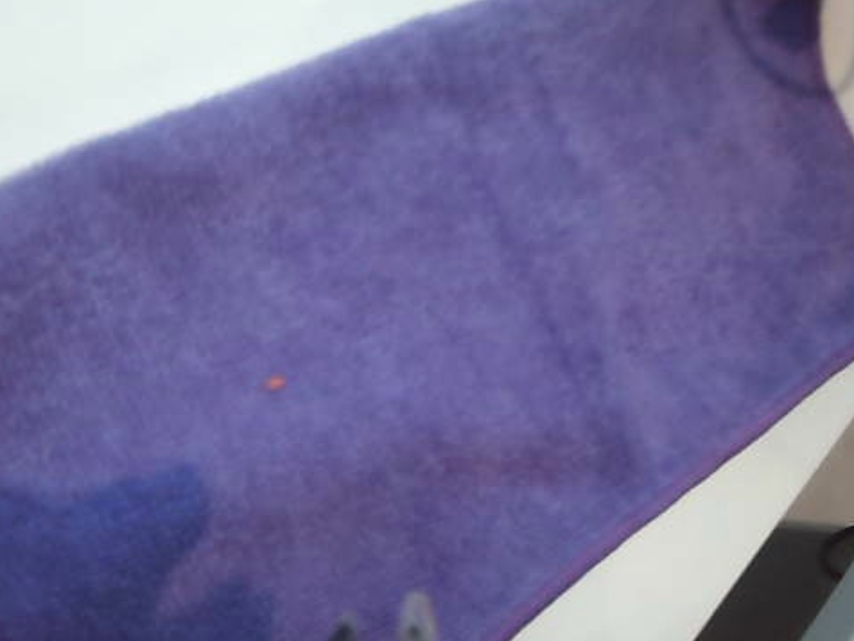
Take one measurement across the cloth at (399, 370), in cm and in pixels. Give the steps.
True size ≈ 15.4 cm
Edges: (283, 74), (505, 639)
Size in pixels = √((505 − 283)² + (639 − 74)²) = 607 px
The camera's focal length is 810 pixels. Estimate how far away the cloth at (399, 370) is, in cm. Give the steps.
Depth = focal length × true size / size in pixels = 810 × 15.4 / 607 = 20.6 cm
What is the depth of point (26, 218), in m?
0.160
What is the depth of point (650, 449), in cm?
24.7
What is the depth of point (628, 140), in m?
0.253
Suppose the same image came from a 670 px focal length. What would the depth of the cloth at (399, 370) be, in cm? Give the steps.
Depth = focal length × true size / size in pixels = 670 × 15.4 / 607 = 17.0 cm
